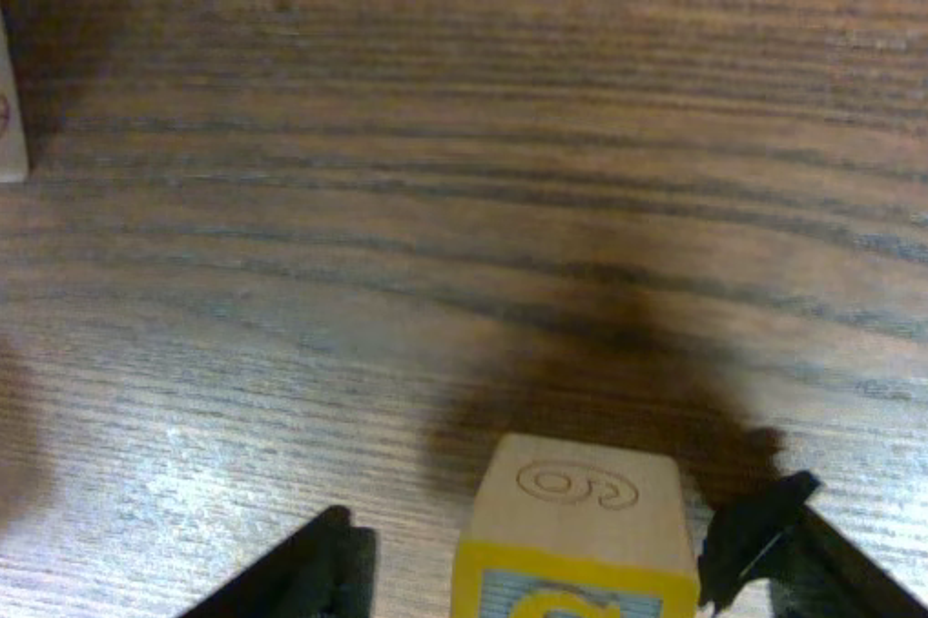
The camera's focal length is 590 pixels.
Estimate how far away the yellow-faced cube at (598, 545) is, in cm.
7.4
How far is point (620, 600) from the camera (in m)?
0.07
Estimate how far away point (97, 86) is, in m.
0.10
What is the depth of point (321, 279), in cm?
10.1
